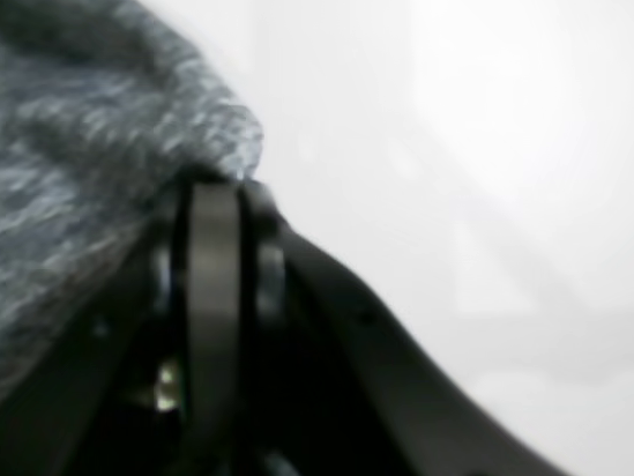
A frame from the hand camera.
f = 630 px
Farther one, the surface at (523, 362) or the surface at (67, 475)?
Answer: surface at (523, 362)
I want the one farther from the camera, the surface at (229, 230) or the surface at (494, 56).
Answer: surface at (494, 56)
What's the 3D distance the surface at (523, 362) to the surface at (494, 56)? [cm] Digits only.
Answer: 6.8
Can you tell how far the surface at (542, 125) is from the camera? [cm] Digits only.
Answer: 15.0
